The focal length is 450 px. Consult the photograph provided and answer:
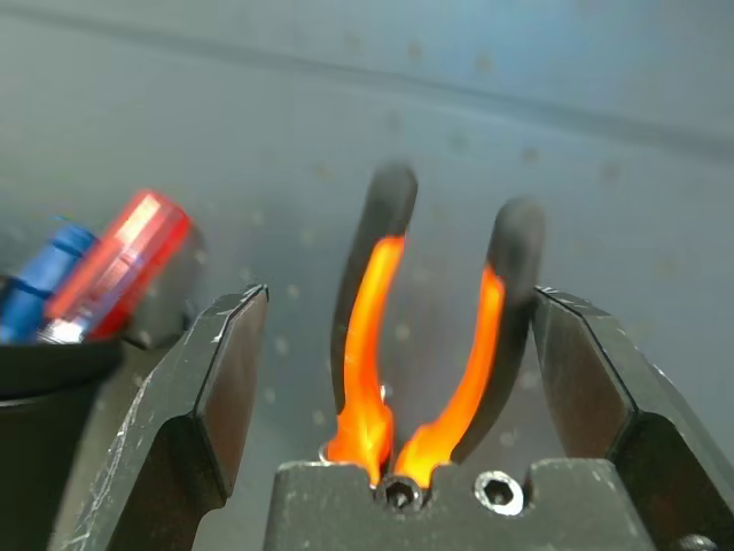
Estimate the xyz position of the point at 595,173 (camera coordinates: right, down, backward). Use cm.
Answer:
(7.8, -3.4, -15.2)

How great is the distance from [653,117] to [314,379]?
0.158 metres

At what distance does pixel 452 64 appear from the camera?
0.163 meters

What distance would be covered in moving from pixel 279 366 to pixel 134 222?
87 mm

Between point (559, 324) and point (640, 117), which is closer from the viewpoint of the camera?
point (559, 324)

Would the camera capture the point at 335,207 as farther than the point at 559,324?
Yes

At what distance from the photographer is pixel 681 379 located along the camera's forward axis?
14.9cm

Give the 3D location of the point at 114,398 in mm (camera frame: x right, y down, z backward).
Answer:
(-134, 67, -242)

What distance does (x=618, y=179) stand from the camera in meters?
0.149

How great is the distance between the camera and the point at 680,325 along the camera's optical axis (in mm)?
148

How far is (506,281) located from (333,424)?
4.48 inches

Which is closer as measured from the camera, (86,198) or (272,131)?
(272,131)

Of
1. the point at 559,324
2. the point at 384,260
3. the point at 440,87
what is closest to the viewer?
the point at 559,324

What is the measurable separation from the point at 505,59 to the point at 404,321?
0.335 feet

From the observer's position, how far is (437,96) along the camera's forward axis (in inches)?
6.57

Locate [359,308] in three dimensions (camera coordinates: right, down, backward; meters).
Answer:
(-0.001, 0.010, -0.137)

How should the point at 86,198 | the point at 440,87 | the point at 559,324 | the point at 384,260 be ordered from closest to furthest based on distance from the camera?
the point at 559,324, the point at 384,260, the point at 440,87, the point at 86,198

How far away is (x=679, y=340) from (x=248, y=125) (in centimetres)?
18.3

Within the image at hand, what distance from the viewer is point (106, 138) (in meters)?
0.228

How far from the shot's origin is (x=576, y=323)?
3.90 inches

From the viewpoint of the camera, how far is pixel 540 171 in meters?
0.158

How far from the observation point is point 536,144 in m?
0.157

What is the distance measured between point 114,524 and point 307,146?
0.155 metres
